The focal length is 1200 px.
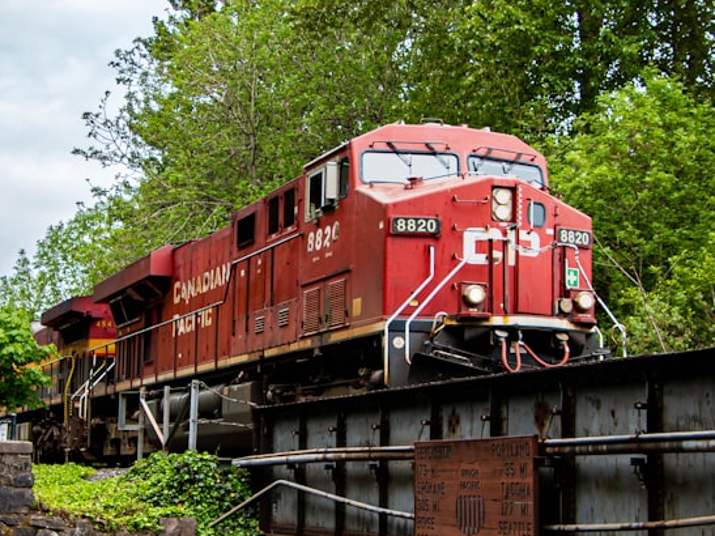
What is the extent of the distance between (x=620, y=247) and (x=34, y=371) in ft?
39.6

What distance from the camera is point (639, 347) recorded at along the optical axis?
21203 millimetres

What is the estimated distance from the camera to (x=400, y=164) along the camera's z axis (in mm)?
15331

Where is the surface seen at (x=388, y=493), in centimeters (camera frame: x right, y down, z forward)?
(30, 220, 1180)

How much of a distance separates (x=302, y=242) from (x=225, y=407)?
2.74m

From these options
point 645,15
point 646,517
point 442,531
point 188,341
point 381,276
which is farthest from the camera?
point 645,15

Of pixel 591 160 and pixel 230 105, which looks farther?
pixel 230 105

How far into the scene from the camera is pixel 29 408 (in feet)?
95.1

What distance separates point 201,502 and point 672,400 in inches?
299

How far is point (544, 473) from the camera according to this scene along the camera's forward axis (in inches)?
383

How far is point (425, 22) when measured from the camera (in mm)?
33628

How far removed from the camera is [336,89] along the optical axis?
33.5 meters

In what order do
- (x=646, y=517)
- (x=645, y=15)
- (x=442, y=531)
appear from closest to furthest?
(x=646, y=517) < (x=442, y=531) < (x=645, y=15)

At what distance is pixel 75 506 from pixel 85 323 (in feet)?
45.9

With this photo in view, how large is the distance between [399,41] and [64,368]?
13169 mm

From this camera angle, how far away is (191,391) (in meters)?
16.4

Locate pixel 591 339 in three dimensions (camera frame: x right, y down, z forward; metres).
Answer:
(2.81, 0.86, 14.76)

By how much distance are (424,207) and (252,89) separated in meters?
20.1

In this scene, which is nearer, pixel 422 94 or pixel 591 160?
pixel 591 160

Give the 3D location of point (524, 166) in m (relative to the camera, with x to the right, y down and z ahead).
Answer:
(2.22, -1.35, 16.29)

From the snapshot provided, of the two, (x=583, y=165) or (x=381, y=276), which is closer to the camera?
(x=381, y=276)

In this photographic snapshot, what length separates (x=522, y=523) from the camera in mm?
9294

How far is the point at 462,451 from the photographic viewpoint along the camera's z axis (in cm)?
1002
